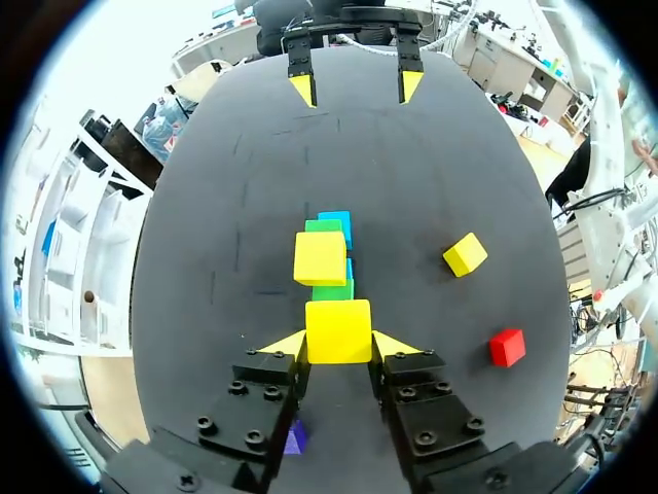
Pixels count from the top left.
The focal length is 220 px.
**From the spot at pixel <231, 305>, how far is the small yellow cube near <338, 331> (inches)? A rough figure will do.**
6

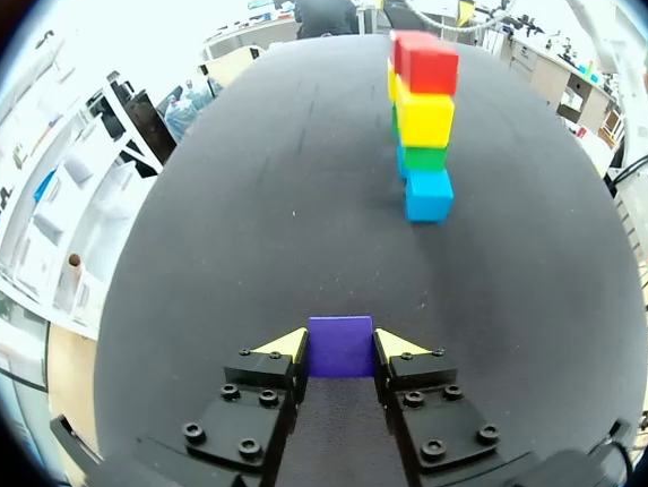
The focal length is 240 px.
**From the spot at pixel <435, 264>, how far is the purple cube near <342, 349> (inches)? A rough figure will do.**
4

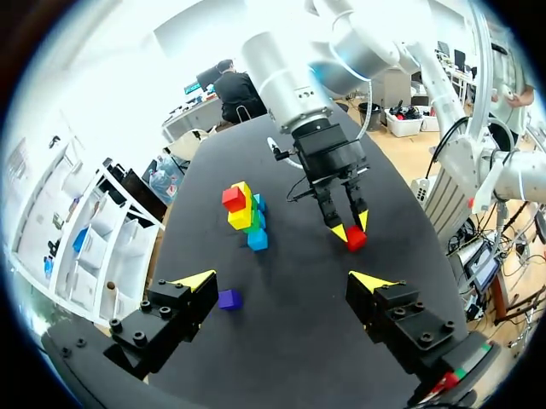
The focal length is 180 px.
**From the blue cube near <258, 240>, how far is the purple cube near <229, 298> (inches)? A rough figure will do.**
5

